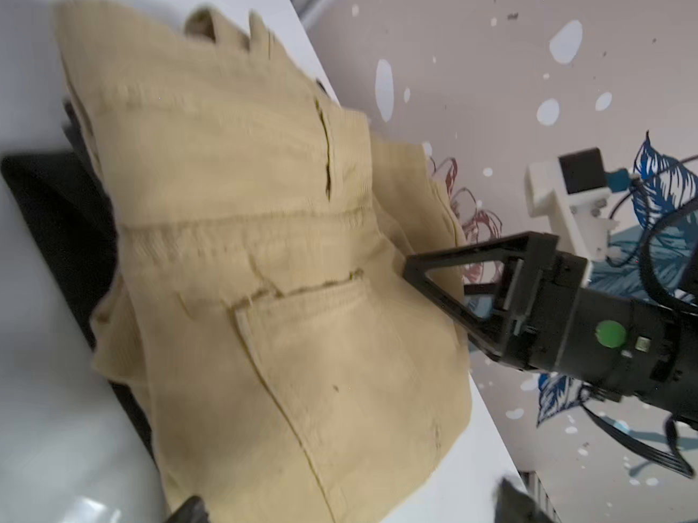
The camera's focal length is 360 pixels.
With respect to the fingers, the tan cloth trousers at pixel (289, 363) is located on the left.
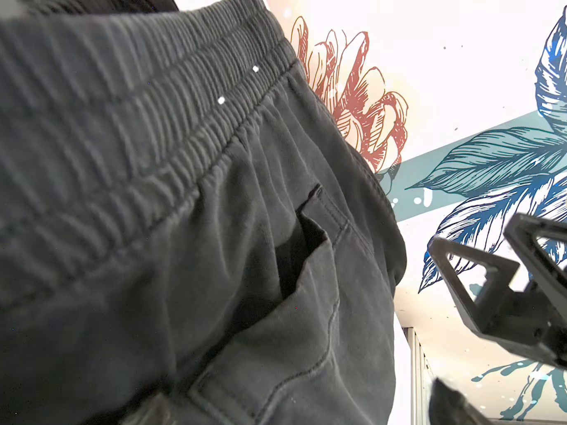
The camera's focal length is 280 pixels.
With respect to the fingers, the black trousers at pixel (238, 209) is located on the left.
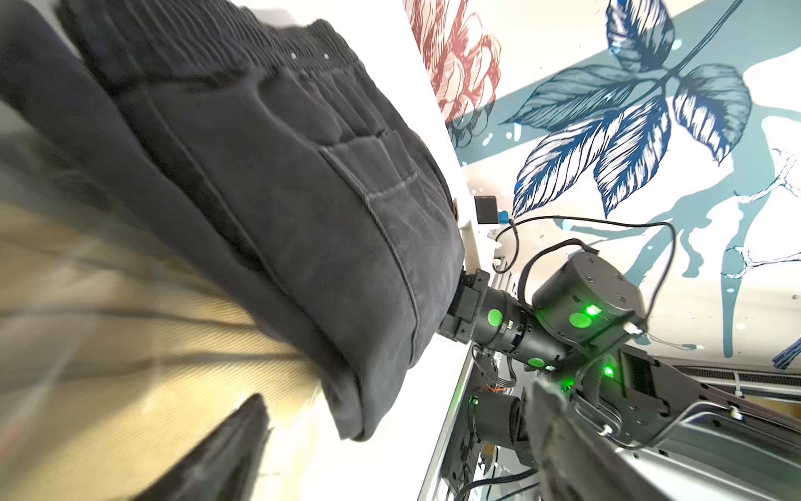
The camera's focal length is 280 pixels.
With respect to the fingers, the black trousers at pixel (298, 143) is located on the left.
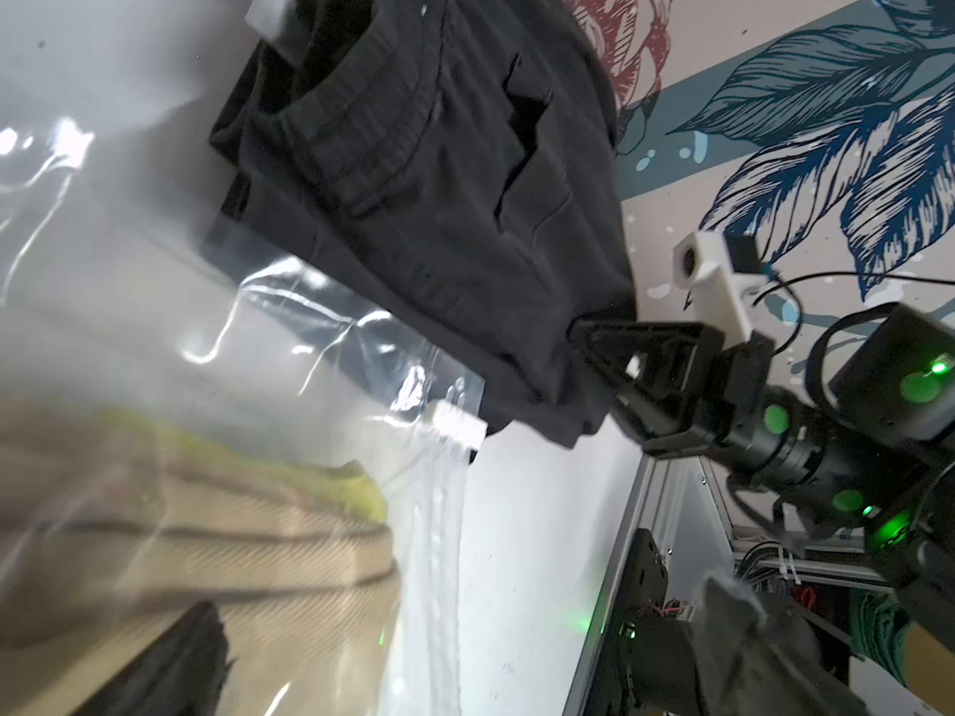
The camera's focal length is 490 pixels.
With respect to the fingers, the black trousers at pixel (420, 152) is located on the left.
